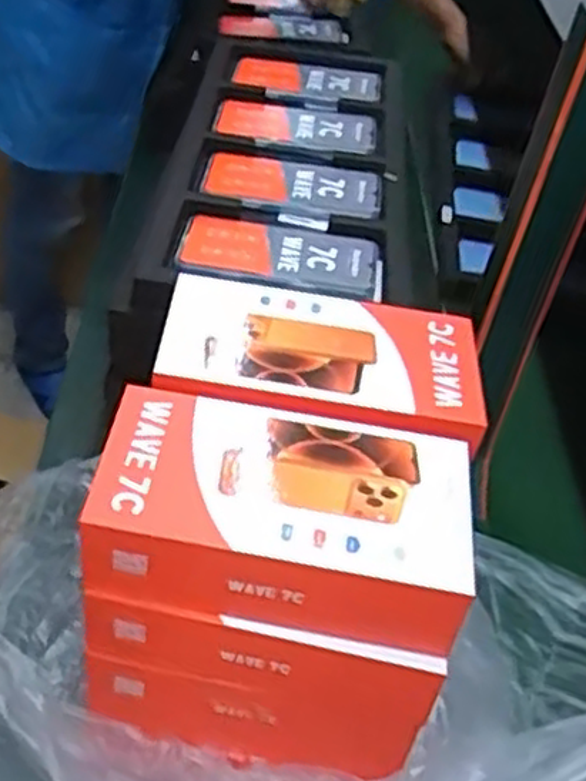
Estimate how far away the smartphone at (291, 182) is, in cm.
85.6
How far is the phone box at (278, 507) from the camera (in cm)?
45.4
